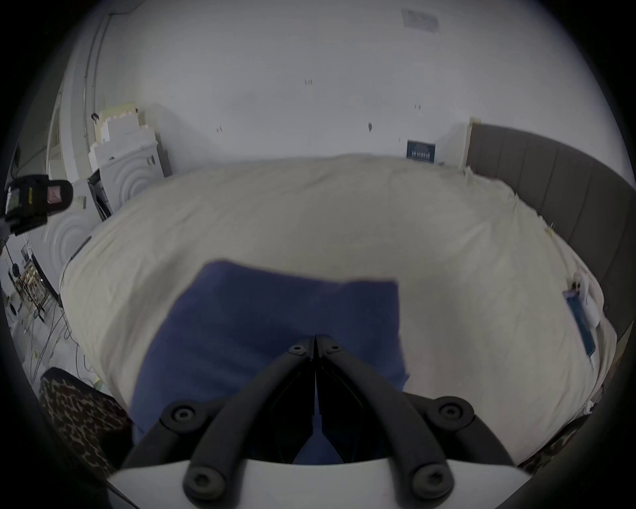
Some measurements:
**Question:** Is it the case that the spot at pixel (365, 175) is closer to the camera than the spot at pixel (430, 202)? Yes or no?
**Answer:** no

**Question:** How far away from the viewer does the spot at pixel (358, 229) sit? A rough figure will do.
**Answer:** 319 millimeters

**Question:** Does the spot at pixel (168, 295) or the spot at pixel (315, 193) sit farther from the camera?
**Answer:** the spot at pixel (315, 193)

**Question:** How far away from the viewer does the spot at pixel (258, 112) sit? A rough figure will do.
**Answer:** 903 millimeters

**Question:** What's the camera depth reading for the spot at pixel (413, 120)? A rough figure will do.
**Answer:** 792 millimeters

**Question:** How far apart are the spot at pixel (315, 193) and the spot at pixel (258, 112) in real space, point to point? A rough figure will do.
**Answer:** 929 millimeters

